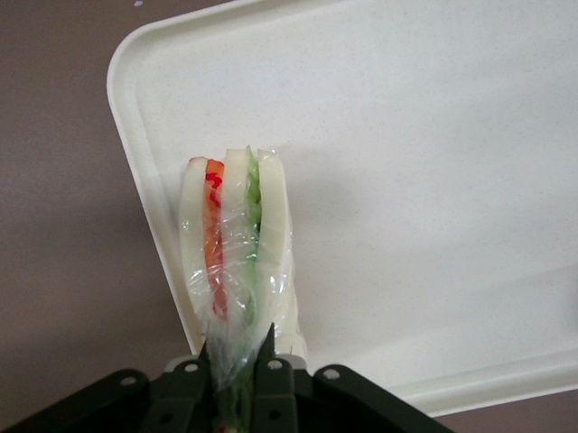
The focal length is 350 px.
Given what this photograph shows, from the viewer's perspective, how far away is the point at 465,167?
20.6 cm

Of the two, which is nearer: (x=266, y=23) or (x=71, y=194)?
(x=266, y=23)

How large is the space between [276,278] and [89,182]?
144 millimetres

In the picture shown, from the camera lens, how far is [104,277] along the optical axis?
0.222 metres

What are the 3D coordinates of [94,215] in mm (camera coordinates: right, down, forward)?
(-121, -4, 214)

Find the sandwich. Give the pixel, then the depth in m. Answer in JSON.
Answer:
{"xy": [233, 262], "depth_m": 0.137}

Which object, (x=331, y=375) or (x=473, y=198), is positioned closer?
(x=331, y=375)

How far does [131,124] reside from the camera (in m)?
0.200

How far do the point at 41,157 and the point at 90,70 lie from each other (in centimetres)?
6.0

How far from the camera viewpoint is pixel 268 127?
0.201 m

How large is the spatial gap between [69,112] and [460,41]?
0.740ft

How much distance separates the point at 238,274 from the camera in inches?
5.31

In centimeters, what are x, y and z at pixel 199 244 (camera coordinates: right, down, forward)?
(-3.8, 0.9, 14.4)

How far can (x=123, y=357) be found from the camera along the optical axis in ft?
0.766

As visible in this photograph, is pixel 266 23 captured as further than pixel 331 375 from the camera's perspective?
Yes

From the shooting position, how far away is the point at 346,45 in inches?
7.58

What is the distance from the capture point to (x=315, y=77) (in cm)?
19.6

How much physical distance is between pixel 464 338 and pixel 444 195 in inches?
3.80
